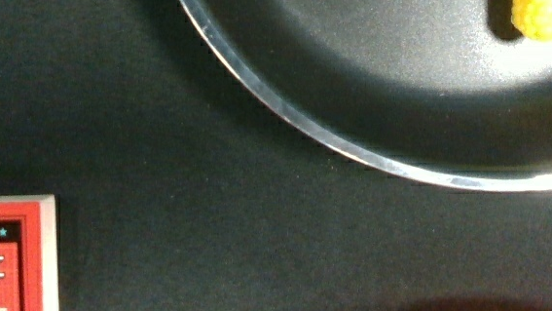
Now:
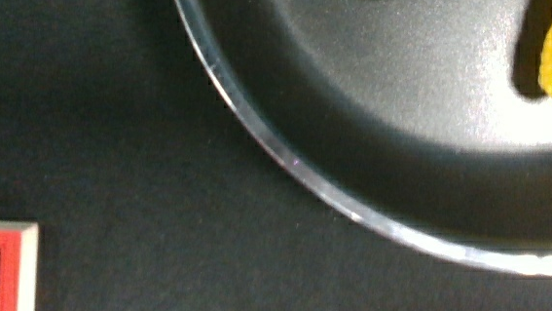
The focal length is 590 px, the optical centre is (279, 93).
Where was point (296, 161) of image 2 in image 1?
[289, 109]
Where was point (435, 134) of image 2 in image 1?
[420, 80]
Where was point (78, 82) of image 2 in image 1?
[80, 59]
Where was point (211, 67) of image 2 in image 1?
[203, 29]
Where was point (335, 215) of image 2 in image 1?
[332, 164]
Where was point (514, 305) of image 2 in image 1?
[506, 234]
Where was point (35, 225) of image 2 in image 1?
[52, 197]
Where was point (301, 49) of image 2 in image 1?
[287, 11]
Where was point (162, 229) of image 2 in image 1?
[171, 191]
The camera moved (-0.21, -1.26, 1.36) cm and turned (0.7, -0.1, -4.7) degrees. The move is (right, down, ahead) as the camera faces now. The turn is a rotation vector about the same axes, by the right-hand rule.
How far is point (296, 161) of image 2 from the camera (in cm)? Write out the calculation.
In image 1: (289, 109)
Lens distortion: small
Without the rotation = (289, 109) rotated by (-0.7, 0.1, 4.7) degrees = (288, 117)
Disparity in y = 117 - 161 = -44 px
Pixels from centre = 117 - 93 = 24 px
Depth = (focal length * move down - pixels from centre * move ahead) / disparity = (590 * (-1.26) - 24 * 1.36) / (-44) = (-743.4 - 32.64) / (-44) = -776.04 / (-44) = 17.6 cm
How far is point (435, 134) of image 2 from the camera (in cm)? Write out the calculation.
In image 1: (420, 80)
Lens distortion: small
Without the rotation = (420, 80) rotated by (-0.7, 0.1, 4.7) degrees = (421, 99)
Disparity in y = 99 - 134 = -35 px
Pixels from centre = 99 - 93 = 6 px
Depth = (focal length * move down - pixels from centre * move ahead) / disparity = (590 * (-1.26) - 6 * 1.36) / (-35) = (-743.4 - 8.16) / (-35) = -751.56 / (-35) = 21.5 cm
